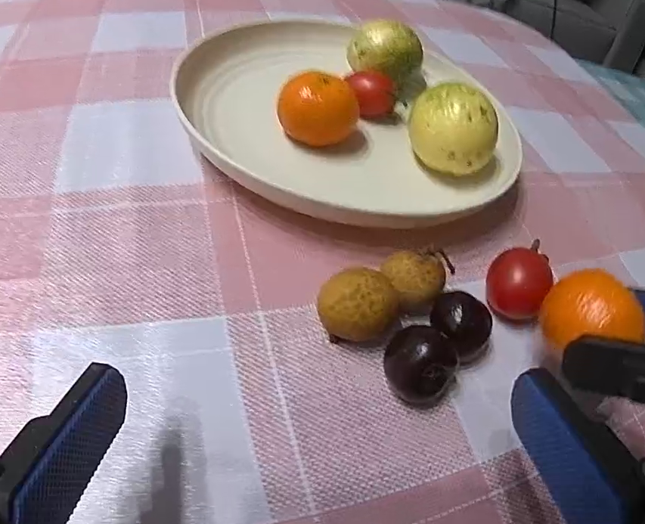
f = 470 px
Checking the spot at <19, 13> against the spot at <443, 499>, the one with less depth is the spot at <443, 499>.
Along the camera's viewing axis, the spot at <271, 13> is 36.2 centimetres out.
In terms of distance to the camera, between the spot at <136, 35> and the spot at <70, 295> the larger belongs to the spot at <136, 35>.
From where the picture was taken, the spot at <199, 293> is about 16.9 centimetres away.
The spot at <43, 31> sits 28.2 centimetres from the camera.
As the crow flies, the spot at <19, 13> to the spot at <443, 499> is 45.2 centimetres.
